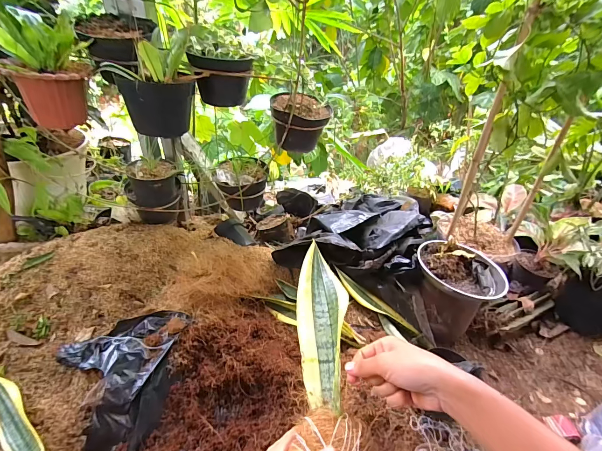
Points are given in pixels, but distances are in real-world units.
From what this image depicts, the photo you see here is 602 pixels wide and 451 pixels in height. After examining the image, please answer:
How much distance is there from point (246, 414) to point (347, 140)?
97.13 inches

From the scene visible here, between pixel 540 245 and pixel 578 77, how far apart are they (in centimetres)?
65.8

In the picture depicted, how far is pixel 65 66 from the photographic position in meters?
0.75

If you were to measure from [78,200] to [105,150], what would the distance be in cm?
52.8

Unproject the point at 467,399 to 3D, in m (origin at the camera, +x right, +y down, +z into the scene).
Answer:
(0.149, 0.156, 0.282)

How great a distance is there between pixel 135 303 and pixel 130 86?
559 mm

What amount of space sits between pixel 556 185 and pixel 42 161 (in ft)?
7.65

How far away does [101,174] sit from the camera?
1.47 meters

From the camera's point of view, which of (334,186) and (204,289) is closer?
(204,289)

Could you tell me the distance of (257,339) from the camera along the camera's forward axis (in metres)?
0.81

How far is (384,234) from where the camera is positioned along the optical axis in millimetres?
1063

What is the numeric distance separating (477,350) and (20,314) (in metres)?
1.29

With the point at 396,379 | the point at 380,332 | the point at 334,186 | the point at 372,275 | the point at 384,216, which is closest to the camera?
the point at 396,379

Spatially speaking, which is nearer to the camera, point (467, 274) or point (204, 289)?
point (204, 289)

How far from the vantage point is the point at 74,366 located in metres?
0.74

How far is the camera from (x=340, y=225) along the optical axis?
104.9cm

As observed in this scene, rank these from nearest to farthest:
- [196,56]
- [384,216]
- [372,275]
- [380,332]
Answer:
[196,56] < [380,332] < [372,275] < [384,216]

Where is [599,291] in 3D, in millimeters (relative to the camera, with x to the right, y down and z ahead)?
(1024, 228, 1081)

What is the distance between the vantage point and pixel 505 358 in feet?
3.23

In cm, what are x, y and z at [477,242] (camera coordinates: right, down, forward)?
(63.2, 6.3, 113.0)

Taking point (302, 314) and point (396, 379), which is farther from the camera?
point (302, 314)

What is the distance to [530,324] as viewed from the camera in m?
1.08

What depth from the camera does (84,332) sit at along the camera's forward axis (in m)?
0.80
